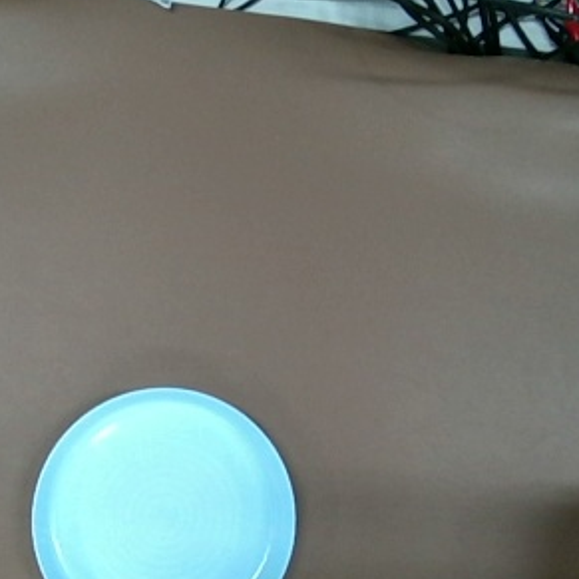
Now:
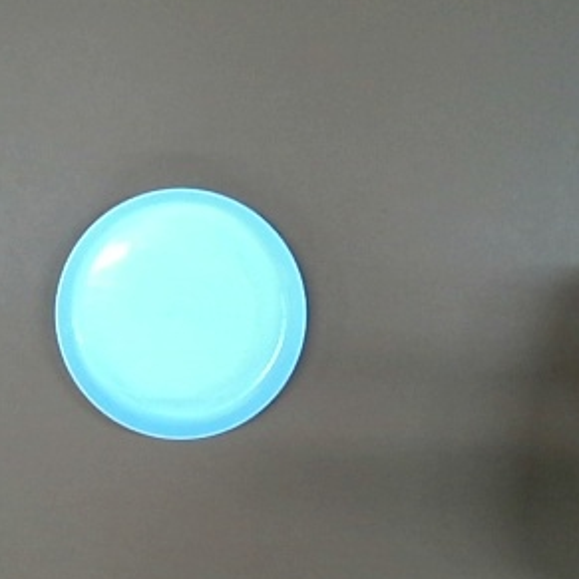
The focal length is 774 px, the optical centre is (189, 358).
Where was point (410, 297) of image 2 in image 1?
[402, 509]
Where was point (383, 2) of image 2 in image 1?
[377, 219]
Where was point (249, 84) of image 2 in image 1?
[245, 288]
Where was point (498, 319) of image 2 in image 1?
[491, 536]
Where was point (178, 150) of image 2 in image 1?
[170, 347]
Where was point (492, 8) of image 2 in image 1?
[482, 231]
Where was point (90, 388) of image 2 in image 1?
out of view
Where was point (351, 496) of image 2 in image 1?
out of view
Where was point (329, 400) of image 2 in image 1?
out of view
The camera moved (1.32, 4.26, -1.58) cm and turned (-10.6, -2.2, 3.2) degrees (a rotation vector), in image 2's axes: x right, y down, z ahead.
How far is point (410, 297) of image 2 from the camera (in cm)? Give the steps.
Same point in image 1: (402, 509)
Lens distortion: small
Without the rotation = (402, 509) rotated by (10.6, 2.2, -3.2) degrees = (435, 352)
Shift in y = 352 - 297 = 55 px
Pixels from centre = 352 - 358 = -6 px
Depth = (focal length * move down - pixels from centre * move ahead) / shift = (774 * 4.26 - (-6) * (-1.58)) / 55 = (3297.24 - 9.48) / 55 = 3287.76 / 55 = 59.8 cm
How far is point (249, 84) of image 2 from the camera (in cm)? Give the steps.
Same point in image 1: (245, 288)
Lens distortion: small
Without the rotation = (245, 288) rotated by (10.6, 2.2, -3.2) degrees = (269, 135)
Shift in y = 135 - 84 = 51 px
Pixels from centre = 135 - 358 = -223 px
Depth = (focal length * move down - pixels from centre * move ahead) / shift = (774 * 4.26 - (-223) * (-1.58)) / 51 = (3297.24 - 352.34) / 51 = 2944.9 / 51 = 57.7 cm
